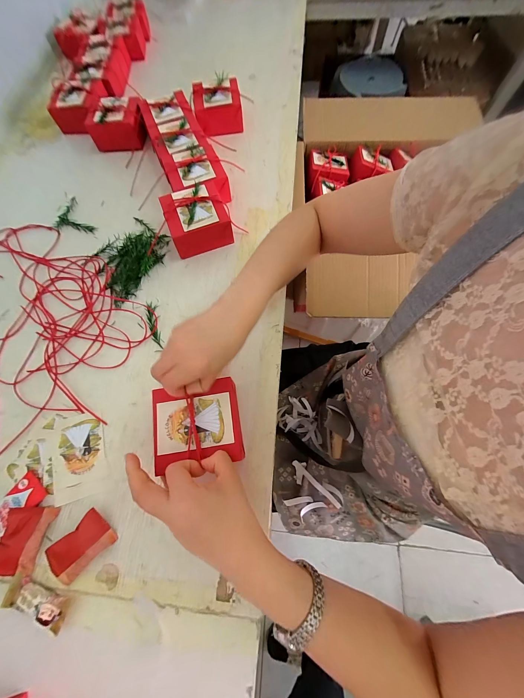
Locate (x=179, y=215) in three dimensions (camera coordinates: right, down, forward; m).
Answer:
(-0.138, -0.224, 0.416)

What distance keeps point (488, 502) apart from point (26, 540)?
1.549 feet

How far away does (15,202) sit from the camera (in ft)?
1.71

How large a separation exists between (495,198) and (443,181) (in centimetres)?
4.4

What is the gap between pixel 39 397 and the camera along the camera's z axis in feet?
1.21

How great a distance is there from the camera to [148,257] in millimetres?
434

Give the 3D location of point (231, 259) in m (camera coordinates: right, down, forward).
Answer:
(-0.054, -0.160, 0.445)

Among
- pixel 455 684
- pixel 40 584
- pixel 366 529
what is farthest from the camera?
pixel 366 529

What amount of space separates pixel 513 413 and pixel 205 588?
0.35 metres

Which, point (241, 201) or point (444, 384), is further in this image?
point (241, 201)

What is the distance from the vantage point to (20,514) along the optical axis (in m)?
0.30

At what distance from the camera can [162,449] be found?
0.29m

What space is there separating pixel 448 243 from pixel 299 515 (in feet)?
1.62

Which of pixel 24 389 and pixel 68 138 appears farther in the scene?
pixel 68 138

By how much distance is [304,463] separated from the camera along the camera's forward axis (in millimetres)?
498

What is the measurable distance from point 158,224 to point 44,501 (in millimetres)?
465

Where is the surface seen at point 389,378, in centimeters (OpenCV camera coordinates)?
(14.5, 3.3, 28.3)

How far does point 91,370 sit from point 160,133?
0.48 m

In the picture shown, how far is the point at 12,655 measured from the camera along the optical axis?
273mm

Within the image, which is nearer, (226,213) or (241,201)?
(226,213)

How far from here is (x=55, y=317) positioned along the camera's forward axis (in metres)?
0.41

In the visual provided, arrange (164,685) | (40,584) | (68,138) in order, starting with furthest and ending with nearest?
1. (68,138)
2. (40,584)
3. (164,685)

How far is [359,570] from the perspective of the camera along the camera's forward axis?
89.2 cm
